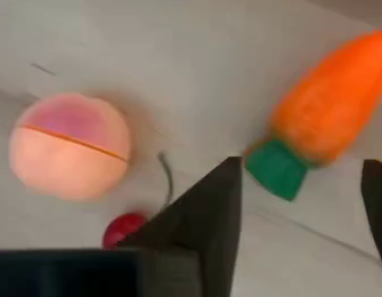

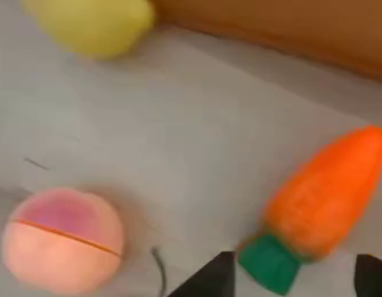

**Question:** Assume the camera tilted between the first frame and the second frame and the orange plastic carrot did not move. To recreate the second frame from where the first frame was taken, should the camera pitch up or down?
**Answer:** Up.

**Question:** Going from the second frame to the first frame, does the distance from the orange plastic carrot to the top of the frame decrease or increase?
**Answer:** Decrease.

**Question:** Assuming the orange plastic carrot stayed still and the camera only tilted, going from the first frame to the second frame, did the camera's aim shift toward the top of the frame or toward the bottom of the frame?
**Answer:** Toward the top of the frame.

